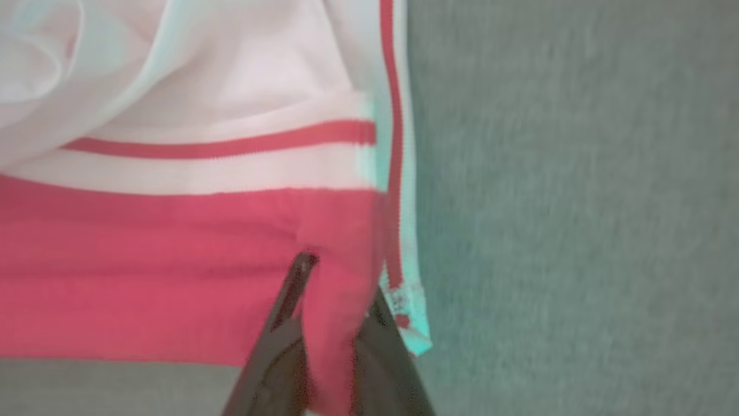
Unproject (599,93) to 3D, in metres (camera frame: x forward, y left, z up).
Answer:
(0.125, -0.062, 0.031)

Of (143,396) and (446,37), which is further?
(143,396)

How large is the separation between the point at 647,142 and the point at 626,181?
0.012 m

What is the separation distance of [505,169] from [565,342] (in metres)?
0.056

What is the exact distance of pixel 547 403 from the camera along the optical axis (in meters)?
0.140

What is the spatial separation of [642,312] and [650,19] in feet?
0.268

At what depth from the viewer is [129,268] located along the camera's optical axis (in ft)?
0.443

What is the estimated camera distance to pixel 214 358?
5.26 inches

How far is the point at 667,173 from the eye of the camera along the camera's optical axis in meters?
0.128

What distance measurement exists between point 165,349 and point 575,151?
13.8 centimetres

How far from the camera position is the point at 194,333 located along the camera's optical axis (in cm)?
13.1

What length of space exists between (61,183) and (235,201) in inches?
2.38

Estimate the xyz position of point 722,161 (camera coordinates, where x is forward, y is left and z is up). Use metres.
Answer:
(0.128, -0.097, 0.013)

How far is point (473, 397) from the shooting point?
14.1 centimetres

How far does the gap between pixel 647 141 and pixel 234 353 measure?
0.442ft

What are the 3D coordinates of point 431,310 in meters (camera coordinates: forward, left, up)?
(0.137, -0.019, -0.032)

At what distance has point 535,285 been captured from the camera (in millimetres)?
135

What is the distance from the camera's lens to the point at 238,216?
0.127 metres

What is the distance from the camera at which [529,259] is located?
0.133 meters
